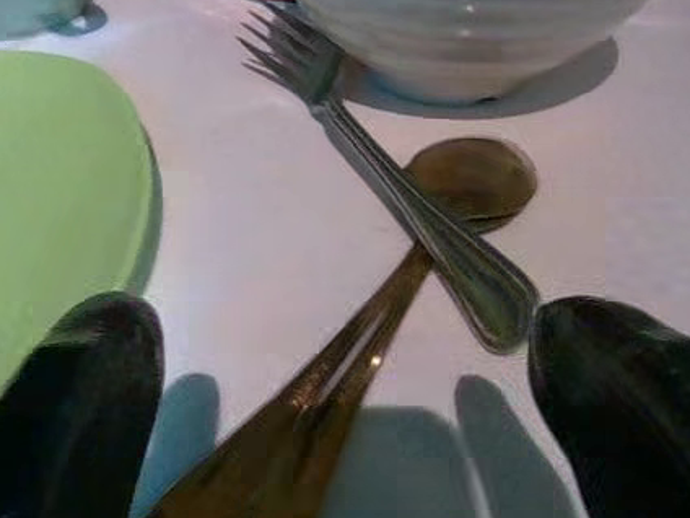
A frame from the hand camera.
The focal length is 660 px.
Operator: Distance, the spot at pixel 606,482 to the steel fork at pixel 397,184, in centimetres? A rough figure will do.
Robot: 14cm or so.
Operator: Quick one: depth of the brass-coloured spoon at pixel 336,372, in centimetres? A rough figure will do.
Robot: It's 16cm away.
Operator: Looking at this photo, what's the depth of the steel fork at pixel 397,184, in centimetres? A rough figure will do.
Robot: 21cm, roughly.
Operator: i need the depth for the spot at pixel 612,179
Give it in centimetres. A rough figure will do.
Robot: 23cm or so.
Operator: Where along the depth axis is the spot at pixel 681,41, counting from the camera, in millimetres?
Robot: 313mm from the camera.
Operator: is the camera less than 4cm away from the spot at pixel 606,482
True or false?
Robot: False.
